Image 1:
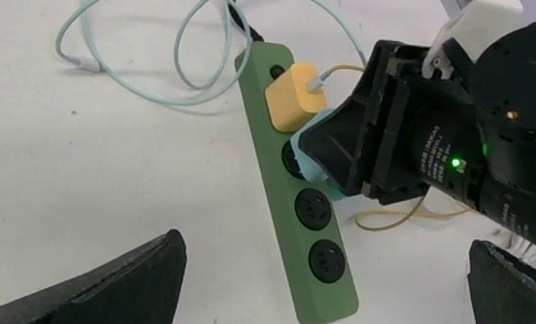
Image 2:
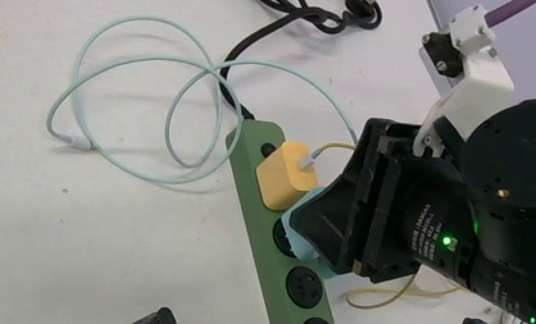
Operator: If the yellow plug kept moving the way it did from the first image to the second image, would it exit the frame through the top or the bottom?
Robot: the bottom
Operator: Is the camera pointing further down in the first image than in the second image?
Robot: yes
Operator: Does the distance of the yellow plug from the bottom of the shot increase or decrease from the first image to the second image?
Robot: decrease
